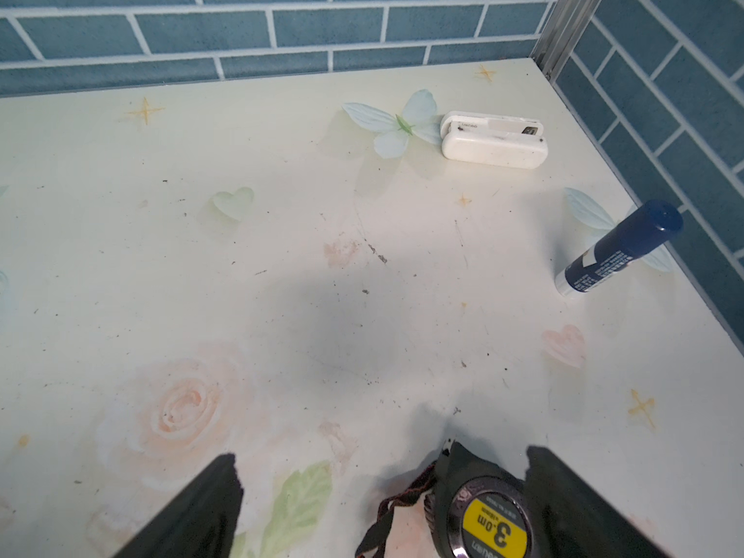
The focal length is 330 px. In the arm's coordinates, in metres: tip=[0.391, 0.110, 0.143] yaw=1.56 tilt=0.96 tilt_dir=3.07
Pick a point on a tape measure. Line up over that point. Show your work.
Tape measure: at (474, 502)
Where the gripper would land: (356, 465)
Error right in the image ≈ 0.063 m
Error up in the image ≈ -0.016 m
Image right, in the arm's axes = (cos(yaw), sin(yaw)) = (cos(1.56), sin(1.56)) = (0.011, 1.000)
Image up, in the arm's axes = (-sin(yaw), cos(yaw)) = (-1.000, 0.011)
Move = error right * image right + error up * image up = 0.063 * (0.011, 1.000) + (-0.016) * (-1.000, 0.011) = (0.017, 0.063) m
Goal = tip + move = (0.391, 0.110) + (0.017, 0.063) = (0.408, 0.173) m
Distance to move = sqrt(0.017^2 + 0.063^2) = 0.065 m
Lined up to begin with (within 0.02 m)? 0.065 >= 0.02, so no
